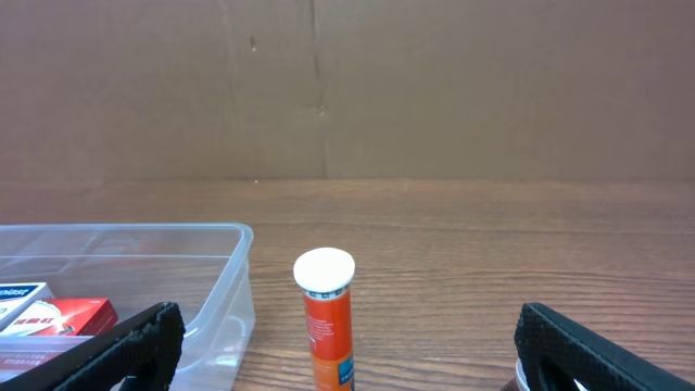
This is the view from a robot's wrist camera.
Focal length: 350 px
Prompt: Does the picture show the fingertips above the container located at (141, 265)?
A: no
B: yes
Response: A

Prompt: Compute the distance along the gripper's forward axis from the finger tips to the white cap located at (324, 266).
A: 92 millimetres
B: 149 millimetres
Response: A

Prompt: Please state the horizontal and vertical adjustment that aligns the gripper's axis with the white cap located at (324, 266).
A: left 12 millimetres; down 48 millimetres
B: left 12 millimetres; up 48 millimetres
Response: A

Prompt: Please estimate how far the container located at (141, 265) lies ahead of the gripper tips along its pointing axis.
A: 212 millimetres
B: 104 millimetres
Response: A

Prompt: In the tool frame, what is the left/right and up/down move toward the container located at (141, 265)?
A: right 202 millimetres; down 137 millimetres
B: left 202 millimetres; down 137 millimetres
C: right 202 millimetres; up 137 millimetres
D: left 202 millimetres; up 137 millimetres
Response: B

